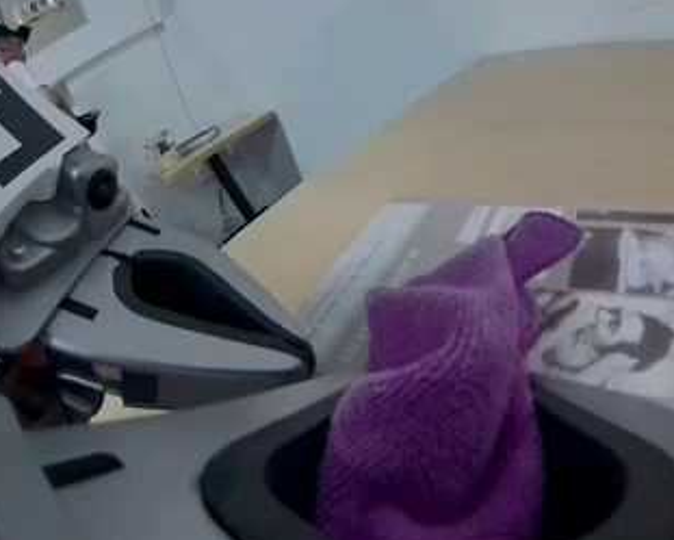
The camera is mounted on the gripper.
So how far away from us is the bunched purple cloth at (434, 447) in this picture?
Seen from the camera, the bunched purple cloth at (434, 447) lies at a depth of 6.7cm.
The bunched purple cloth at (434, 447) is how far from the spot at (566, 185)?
The direct distance between the spot at (566, 185) and the bunched purple cloth at (434, 447) works out to 23.8cm.
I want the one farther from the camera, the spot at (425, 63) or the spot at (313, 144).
Given the spot at (425, 63) and the spot at (313, 144), the farther one from the lens is the spot at (313, 144).
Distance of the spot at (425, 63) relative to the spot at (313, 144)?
Measured point to point, the spot at (313, 144) and the spot at (425, 63) are 82.8cm apart.
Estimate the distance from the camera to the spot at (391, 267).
The range from the camera to the spot at (391, 267) is 18.8cm.
